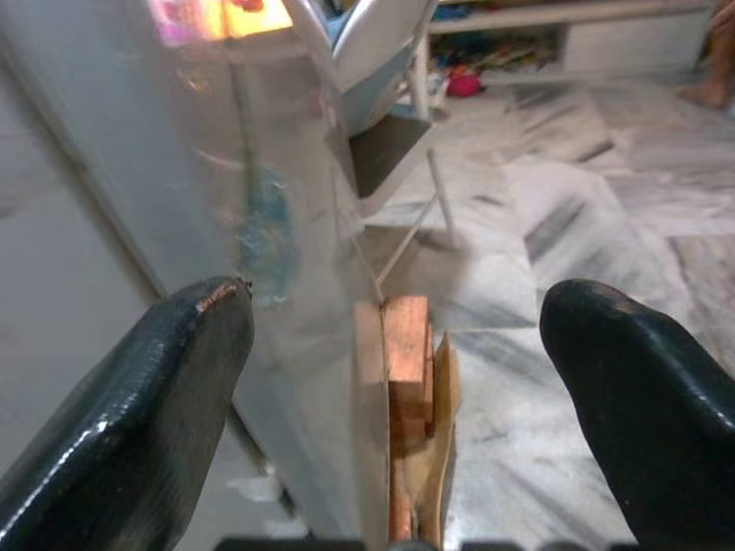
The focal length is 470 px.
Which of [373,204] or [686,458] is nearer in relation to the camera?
[686,458]

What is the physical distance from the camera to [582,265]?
46.69 inches

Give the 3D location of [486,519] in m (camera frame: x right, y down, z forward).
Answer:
(0.193, 0.407, 0.778)

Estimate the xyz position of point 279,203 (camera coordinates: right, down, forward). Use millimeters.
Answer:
(-59, -46, 304)

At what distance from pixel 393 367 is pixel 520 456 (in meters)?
0.295

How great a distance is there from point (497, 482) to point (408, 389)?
0.795ft

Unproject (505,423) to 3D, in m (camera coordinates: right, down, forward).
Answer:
(0.259, 0.282, 0.895)

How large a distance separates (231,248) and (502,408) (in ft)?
2.677

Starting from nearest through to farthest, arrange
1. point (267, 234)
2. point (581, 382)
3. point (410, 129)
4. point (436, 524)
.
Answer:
point (581, 382), point (267, 234), point (436, 524), point (410, 129)

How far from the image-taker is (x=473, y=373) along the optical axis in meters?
0.983

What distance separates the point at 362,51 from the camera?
2.354ft

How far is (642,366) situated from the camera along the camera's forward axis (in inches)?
2.81

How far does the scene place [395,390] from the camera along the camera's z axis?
2.559 ft

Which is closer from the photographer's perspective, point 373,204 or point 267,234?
point 267,234

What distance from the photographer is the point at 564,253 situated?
1.227 meters

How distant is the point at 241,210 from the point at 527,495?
2.519 feet

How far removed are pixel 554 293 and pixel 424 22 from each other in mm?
972

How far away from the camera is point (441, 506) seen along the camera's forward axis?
797 mm

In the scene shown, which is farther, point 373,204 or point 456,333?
point 456,333

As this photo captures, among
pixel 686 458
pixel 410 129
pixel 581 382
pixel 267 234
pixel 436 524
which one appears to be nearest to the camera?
pixel 686 458

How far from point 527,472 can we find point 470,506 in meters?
0.121

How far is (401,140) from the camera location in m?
0.977

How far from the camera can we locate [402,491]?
31.85 inches
